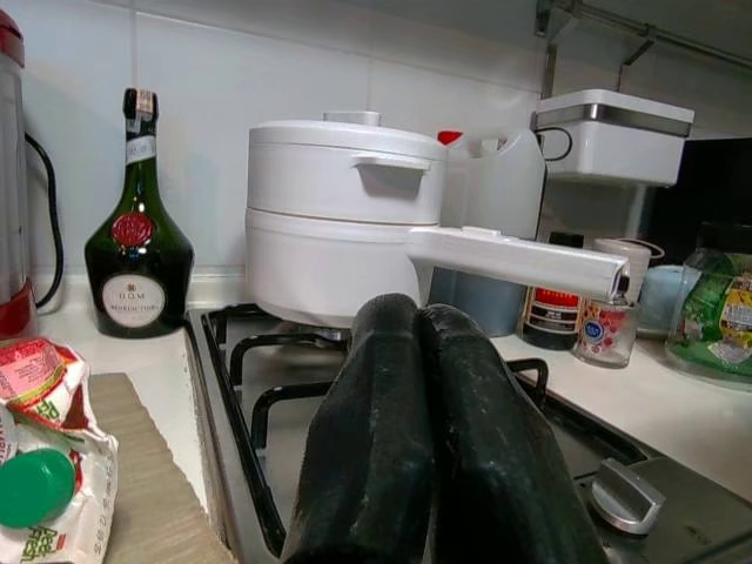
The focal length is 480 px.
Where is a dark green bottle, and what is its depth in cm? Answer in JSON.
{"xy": [140, 254], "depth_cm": 43.9}
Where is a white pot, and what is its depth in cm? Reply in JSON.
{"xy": [342, 225], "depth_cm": 37.6}
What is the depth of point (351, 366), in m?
0.07
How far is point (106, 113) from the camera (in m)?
0.50
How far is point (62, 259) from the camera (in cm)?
49.8
